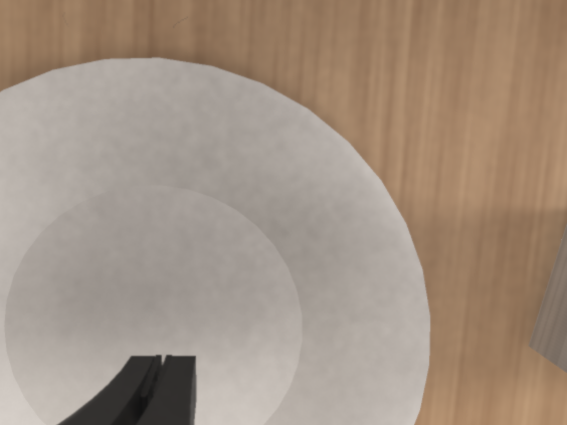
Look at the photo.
distance left right from fingers to the plate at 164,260? (in millimetres) Use a full sentence.
The sideways correction needed to align the end effector with the plate is 6 mm left.
How much does the wrist need to advance for the fingertips to be even with the plate? (in millimetres) Use a full sentence.
For the fingertips to be even with the plate, the arm must advance 48 mm.
In the camera on the hand, the plate is how much up or down from the gripper center line? (in millimetres) Use a full sentence.
In tool coordinates, the vertical delta from the gripper's pointing axis to the plate is 20 mm up.
How far should the end effector advance along its axis to be level with the point at 457,420? (in millimetres) Use a full sentence.
Looking down the gripper's axis, the fingertips are behind the point at 457,420 by 54 mm.
Please tell me if, in the camera image, the end effector must shift up or down to be aimed at the point at 134,177. Use a full sentence.
Aiming the end effector at the point at 134,177 requires, in the camera image, a move up.
I'd like to know the vertical offset, gripper frame, from my fingers' line to the point at 31,229. (in millimetres) Use a full sentence.
In the tool frame, the up-or-down offset from the tool line to the point at 31,229 is 32 mm up.
Robot, how far forward along the tool axis is the point at 134,177 from your fingertips? (in millimetres) Use a full sentence.
For the fingertips to be even with the point at 134,177, the arm must advance 47 mm.
In which lateral direction, left or right, does the point at 457,420 sit relative to the gripper? Use a full sentence.
For alignment with the point at 457,420, the direction of travel is right.
